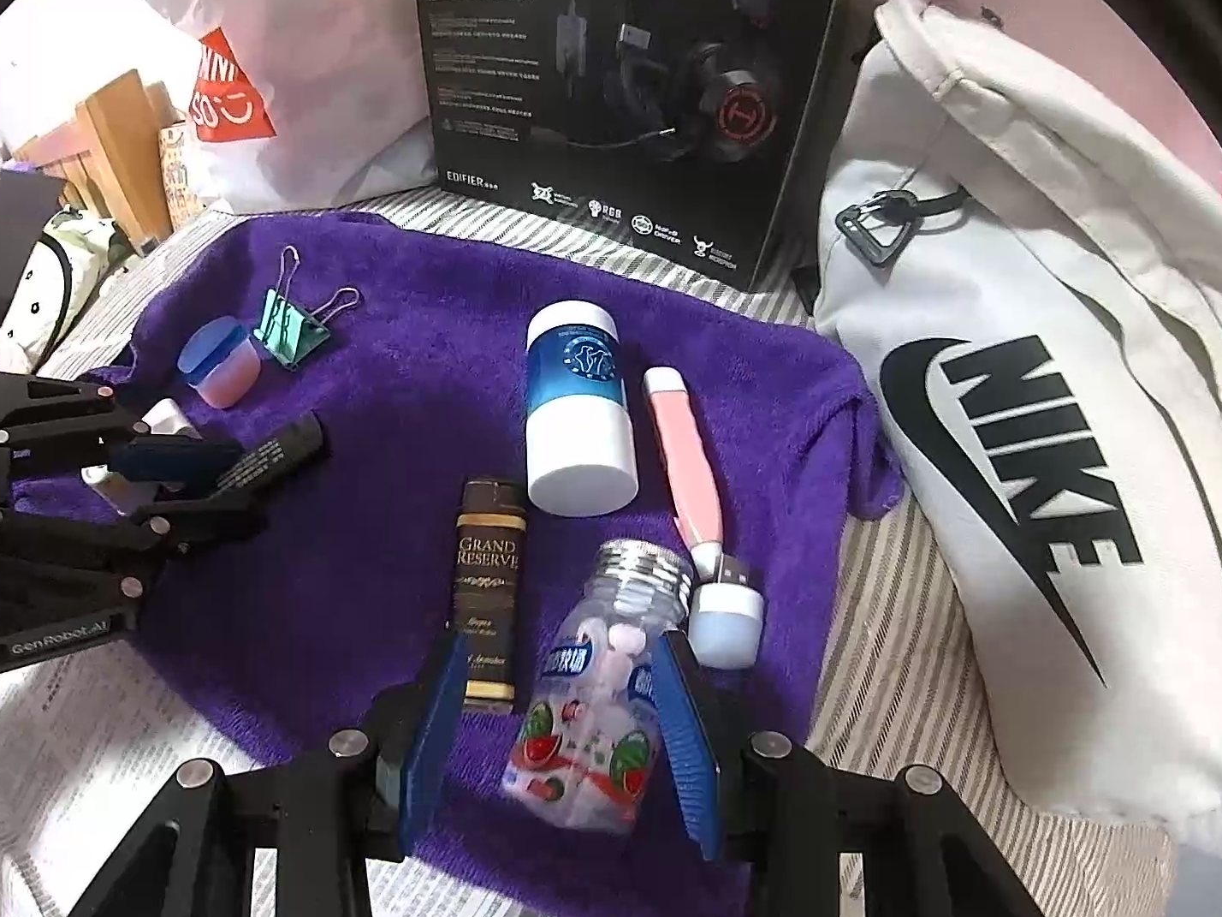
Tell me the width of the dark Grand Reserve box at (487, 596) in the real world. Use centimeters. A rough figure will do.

~2 centimeters

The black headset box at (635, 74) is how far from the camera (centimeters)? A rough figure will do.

~18 centimeters

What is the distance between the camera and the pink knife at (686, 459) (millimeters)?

~184 millimeters

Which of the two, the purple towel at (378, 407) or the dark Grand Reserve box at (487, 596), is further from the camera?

the purple towel

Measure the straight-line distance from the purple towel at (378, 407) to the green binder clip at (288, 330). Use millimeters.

~66 millimeters

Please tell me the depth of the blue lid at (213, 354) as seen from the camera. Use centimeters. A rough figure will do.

~19 centimeters

